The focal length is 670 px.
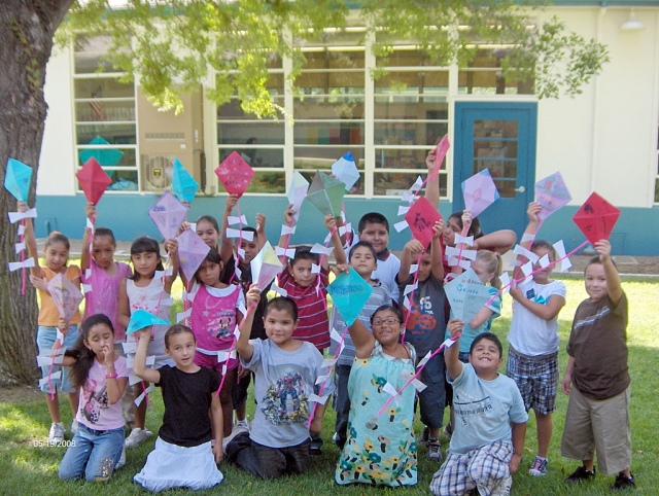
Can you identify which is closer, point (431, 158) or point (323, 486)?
point (323, 486)

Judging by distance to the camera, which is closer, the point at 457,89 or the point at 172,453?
the point at 172,453

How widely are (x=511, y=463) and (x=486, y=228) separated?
7.20 meters

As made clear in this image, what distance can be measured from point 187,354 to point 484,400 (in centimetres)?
155

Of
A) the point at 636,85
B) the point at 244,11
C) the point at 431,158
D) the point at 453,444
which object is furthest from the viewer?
the point at 636,85

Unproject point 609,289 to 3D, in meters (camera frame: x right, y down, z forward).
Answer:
(1.37, 0.20, 3.28)

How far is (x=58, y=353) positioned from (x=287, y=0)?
427 centimetres

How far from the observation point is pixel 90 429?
368cm

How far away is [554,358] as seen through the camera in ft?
12.1

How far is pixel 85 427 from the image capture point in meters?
3.69

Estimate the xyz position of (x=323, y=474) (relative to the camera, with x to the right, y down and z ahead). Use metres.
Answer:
(-0.03, 1.23, 3.61)

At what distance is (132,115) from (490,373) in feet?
30.8

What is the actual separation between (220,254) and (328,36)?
23.4ft

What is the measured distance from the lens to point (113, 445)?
3.63 m

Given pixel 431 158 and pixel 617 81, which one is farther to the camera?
pixel 617 81

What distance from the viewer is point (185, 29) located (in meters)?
6.76

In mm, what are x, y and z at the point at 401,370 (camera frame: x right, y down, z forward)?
(375, 645, 3500)

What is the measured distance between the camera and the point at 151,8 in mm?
7043

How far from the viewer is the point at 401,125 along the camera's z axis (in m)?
10.5

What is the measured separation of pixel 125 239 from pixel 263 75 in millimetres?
5083

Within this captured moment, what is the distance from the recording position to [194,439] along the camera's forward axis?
11.6ft

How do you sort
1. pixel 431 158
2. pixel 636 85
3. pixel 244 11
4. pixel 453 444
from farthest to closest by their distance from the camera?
pixel 636 85
pixel 244 11
pixel 431 158
pixel 453 444

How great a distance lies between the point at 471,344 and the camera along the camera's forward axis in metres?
3.79
